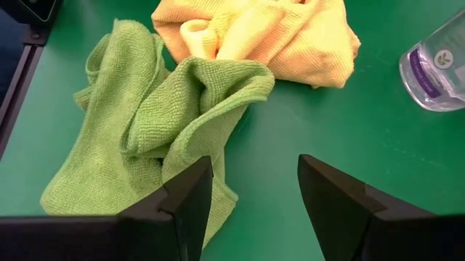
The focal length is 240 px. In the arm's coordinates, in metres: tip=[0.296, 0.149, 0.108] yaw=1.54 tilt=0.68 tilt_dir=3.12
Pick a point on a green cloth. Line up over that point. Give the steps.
Green cloth: at (162, 118)
Where the gripper would land: (244, 188)
Gap right in the image: about -0.057 m
Gap up in the image: about 0.039 m
Image right, in the arm's axes = (cos(yaw), sin(yaw)) = (cos(1.54), sin(1.54)) = (0.031, 1.000)
Image up, in the arm's axes = (-sin(yaw), cos(yaw)) = (-1.000, 0.031)
Move = gap right * image right + gap up * image up = -0.057 * (0.031, 1.000) + 0.039 * (-1.000, 0.031) = (-0.041, -0.056) m
Goal = tip + move = (0.296, 0.149) + (-0.041, -0.056) = (0.255, 0.093) m
Distance to move = sqrt((-0.041)^2 + (-0.056)^2) = 0.069 m
Lined up already (within 0.02 m)? 0.069 >= 0.02, so no
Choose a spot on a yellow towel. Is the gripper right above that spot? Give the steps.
Yellow towel: at (289, 33)
Where the gripper would land: (244, 188)
Gap right in the image: about 0.038 m
Gap up in the image: about 0.125 m
Image right, in the arm's axes = (cos(yaw), sin(yaw)) = (cos(1.54), sin(1.54)) = (0.031, 1.000)
Image up, in the arm's axes = (-sin(yaw), cos(yaw)) = (-1.000, 0.031)
Move = gap right * image right + gap up * image up = 0.038 * (0.031, 1.000) + 0.125 * (-1.000, 0.031) = (-0.124, 0.042) m
Goal = tip + move = (0.296, 0.149) + (-0.124, 0.042) = (0.172, 0.191) m
Distance to move = sqrt((-0.124)^2 + 0.042^2) = 0.131 m
Lined up (within 0.02 m)? 0.131 >= 0.02, so no
